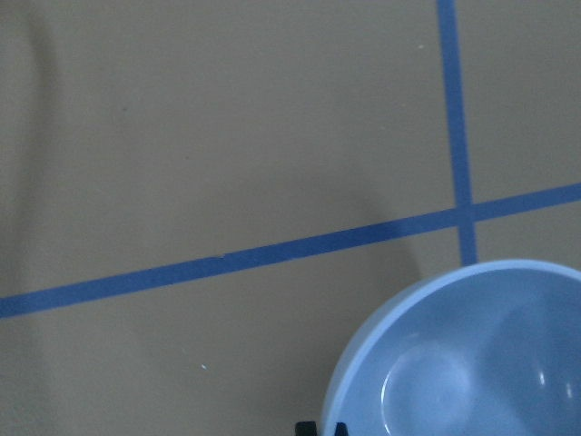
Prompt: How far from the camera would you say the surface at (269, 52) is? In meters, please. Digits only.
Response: 0.202

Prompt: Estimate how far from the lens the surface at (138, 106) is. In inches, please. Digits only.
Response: 7.7

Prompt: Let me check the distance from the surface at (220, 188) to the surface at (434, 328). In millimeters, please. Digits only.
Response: 121

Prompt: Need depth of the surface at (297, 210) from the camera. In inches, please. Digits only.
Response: 8.4

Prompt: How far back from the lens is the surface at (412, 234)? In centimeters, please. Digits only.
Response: 22.6

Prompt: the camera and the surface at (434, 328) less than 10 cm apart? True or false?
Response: False

